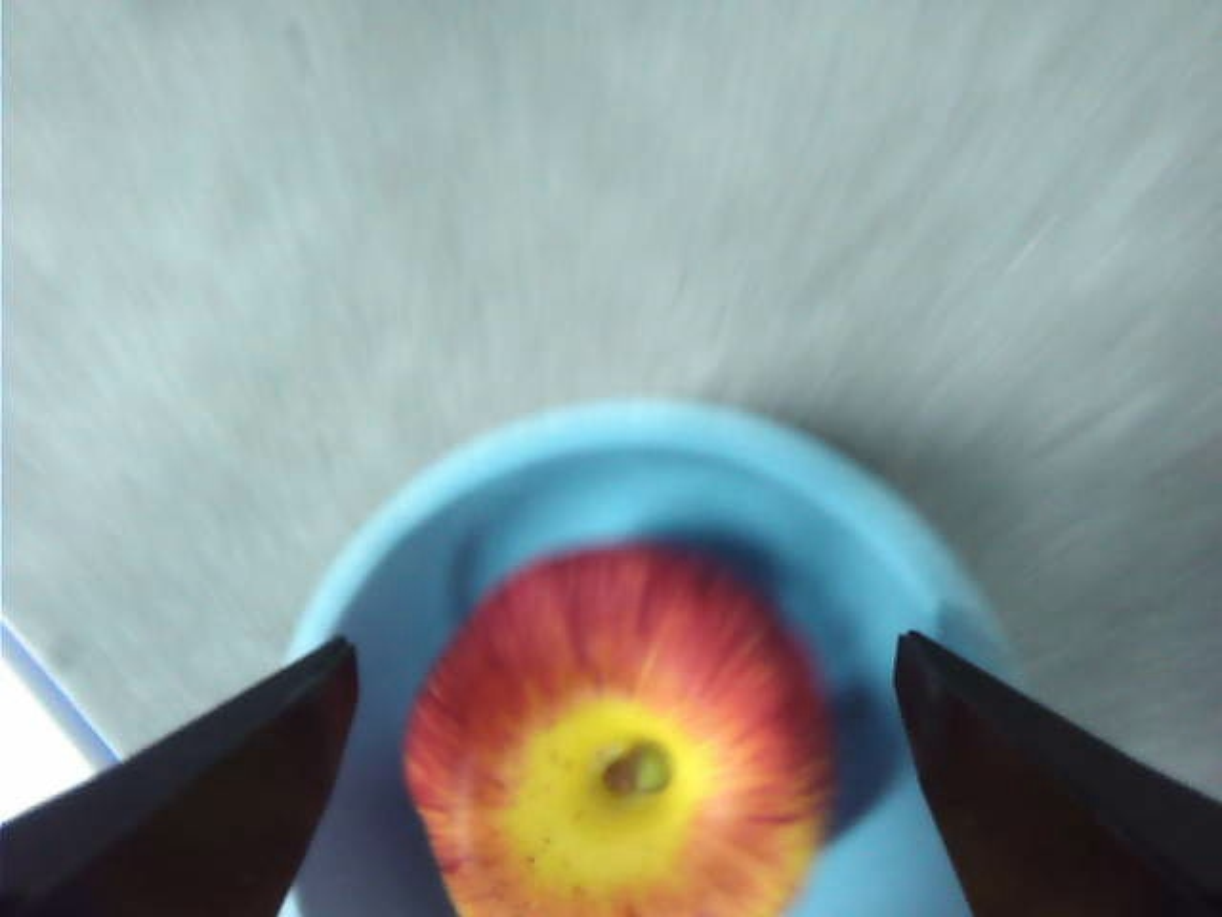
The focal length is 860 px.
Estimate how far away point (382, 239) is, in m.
0.204
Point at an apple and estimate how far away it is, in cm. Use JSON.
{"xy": [617, 744], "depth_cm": 12.3}
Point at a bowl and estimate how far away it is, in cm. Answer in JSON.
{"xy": [736, 486], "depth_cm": 16.3}
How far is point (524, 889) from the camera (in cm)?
12.1
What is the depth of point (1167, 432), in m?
0.173
